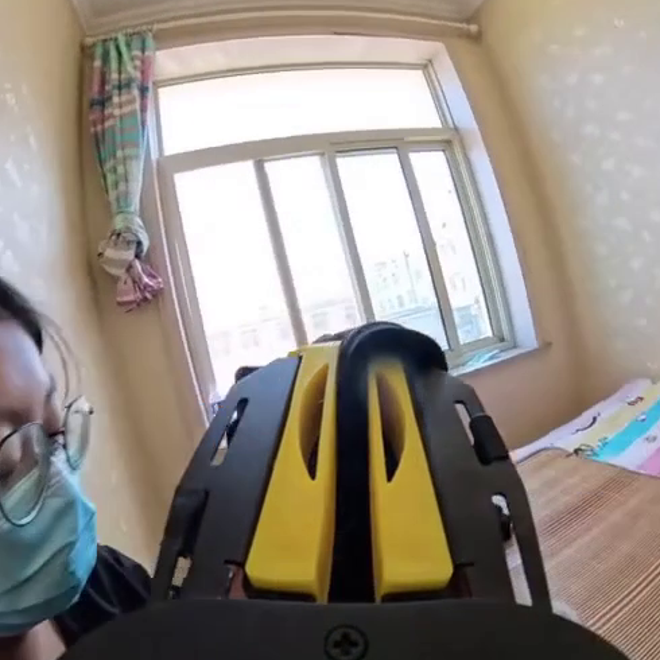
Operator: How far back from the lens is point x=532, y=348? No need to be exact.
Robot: 7 ft
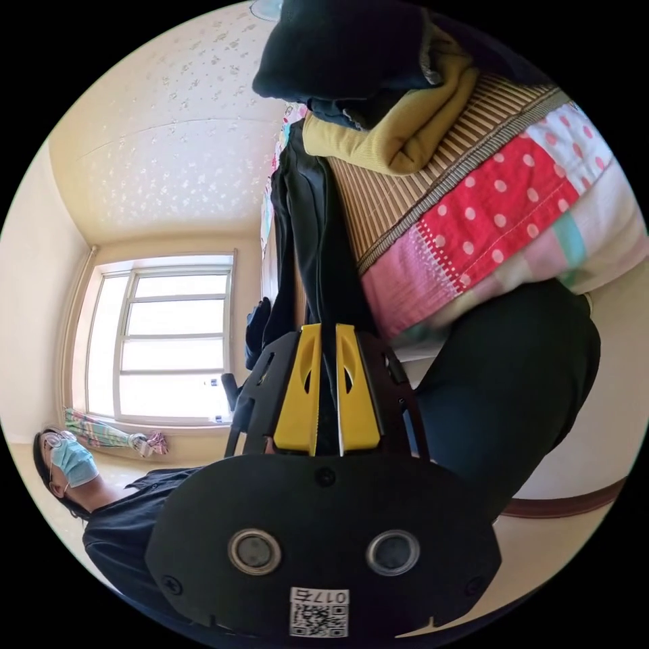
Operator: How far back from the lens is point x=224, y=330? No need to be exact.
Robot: 6 ft
